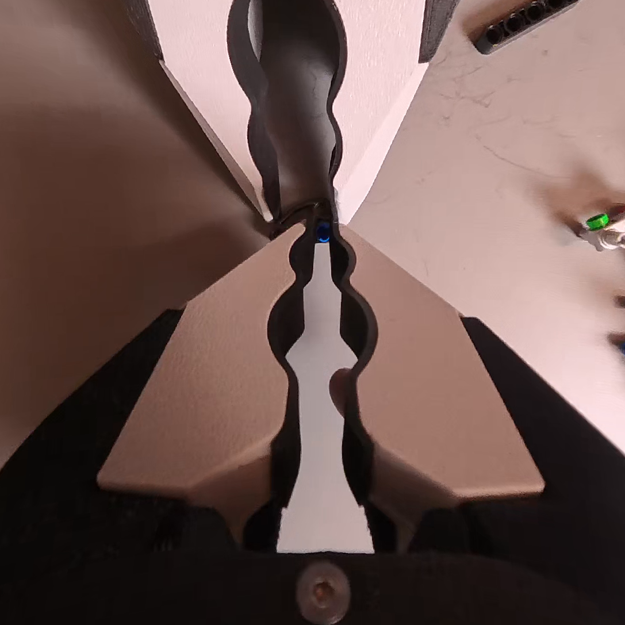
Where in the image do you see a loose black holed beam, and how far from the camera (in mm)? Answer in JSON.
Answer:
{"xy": [530, 14], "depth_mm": 149}

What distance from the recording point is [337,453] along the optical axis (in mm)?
185

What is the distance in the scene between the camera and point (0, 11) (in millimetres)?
165

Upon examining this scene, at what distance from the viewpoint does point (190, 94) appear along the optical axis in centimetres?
12.3

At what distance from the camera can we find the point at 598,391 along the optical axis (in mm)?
175

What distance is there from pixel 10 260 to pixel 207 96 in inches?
4.36

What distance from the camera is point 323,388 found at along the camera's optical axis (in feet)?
0.594

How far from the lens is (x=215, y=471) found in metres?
0.068

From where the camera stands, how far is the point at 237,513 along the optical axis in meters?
0.074

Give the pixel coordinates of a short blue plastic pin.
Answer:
(321,231)

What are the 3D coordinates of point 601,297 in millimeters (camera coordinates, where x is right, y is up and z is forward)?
(108, 7, 169)

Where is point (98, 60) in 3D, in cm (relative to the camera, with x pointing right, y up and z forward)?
(-7.9, 9.5, 16.6)

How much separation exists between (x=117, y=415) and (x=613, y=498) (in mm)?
73

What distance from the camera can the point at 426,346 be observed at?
8.8cm
